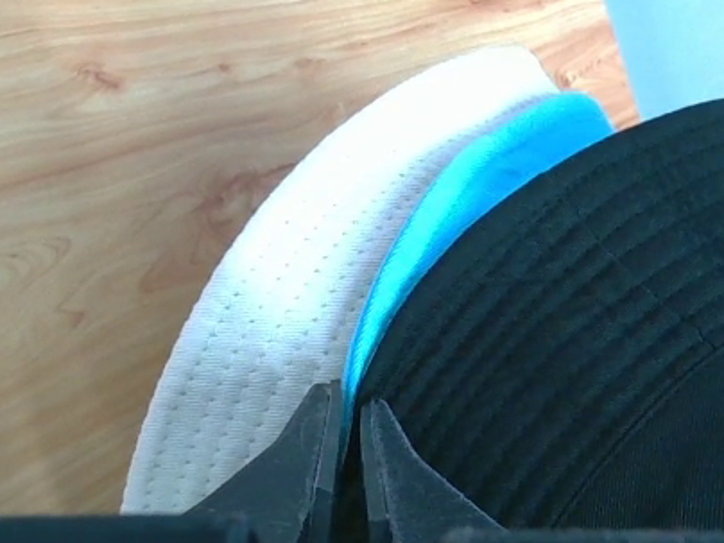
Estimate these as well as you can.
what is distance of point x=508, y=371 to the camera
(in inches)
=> approximately 5.8 inches
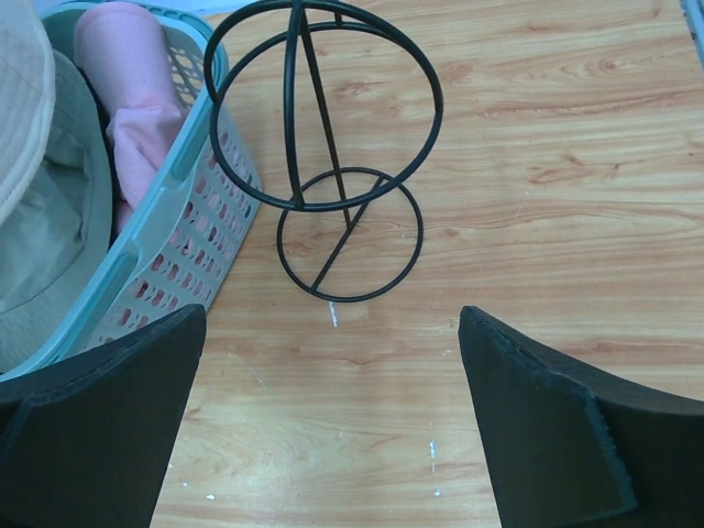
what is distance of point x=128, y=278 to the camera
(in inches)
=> approximately 10.5 inches
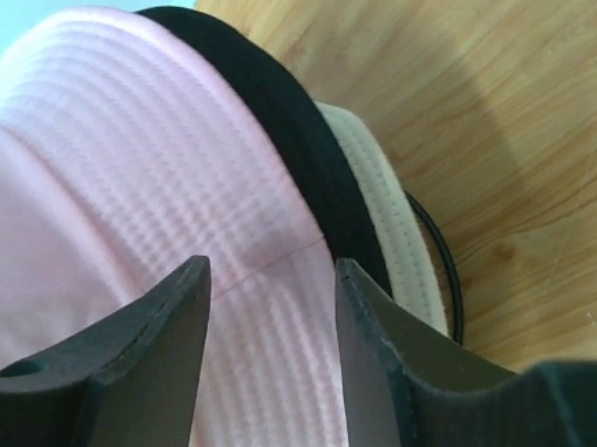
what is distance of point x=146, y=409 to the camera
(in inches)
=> approximately 3.5 inches
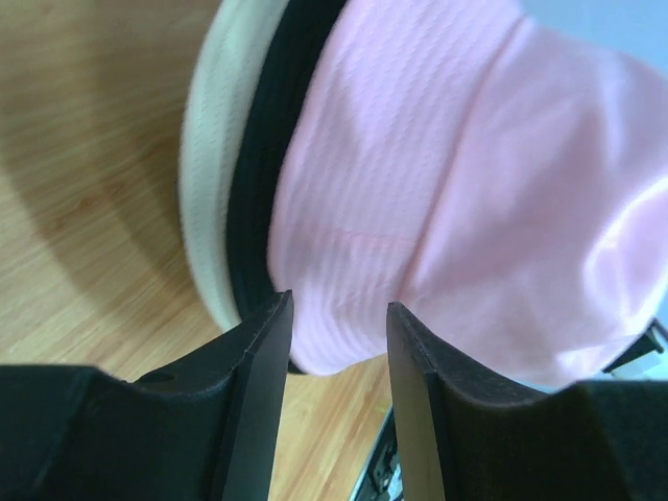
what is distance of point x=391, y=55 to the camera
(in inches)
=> approximately 5.9 inches
